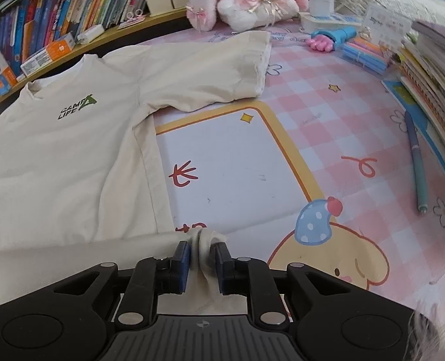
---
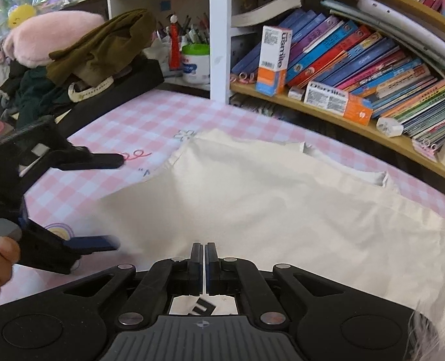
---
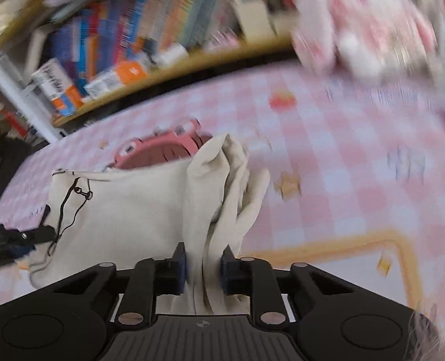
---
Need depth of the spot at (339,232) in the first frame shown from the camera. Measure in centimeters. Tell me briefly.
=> Depth: 16.6 cm.
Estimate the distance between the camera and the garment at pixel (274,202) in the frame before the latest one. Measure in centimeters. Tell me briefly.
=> It's roughly 30.9 cm from the lens.
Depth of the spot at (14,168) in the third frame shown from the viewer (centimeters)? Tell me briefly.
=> Roughly 53.8 cm.
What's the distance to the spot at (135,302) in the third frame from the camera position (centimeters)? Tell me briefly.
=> It's about 6.1 cm away.
